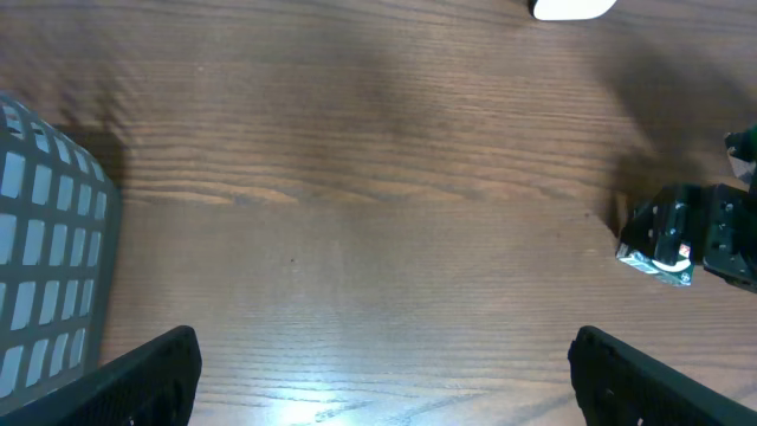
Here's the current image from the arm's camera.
<question>Does the grey basket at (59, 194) sit on the left-hand side of the gripper in this picture?
A) No B) Yes</question>
<answer>B) Yes</answer>
<question>Looking at this photo, what's the depth of the grey basket?
A) 25 centimeters B) 38 centimeters</question>
<answer>A) 25 centimeters</answer>
